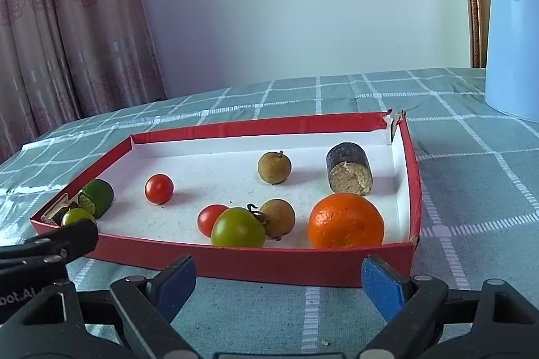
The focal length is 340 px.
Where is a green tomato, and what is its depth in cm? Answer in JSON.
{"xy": [237, 229], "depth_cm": 19.9}
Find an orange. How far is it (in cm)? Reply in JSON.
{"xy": [346, 220], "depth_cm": 18.0}
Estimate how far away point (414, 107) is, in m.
0.412
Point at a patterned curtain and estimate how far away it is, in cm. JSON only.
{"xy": [37, 17], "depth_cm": 74.2}
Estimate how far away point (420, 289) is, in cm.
8.3
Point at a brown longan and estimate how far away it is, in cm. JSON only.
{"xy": [280, 218], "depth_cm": 22.5}
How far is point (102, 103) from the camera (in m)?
1.033
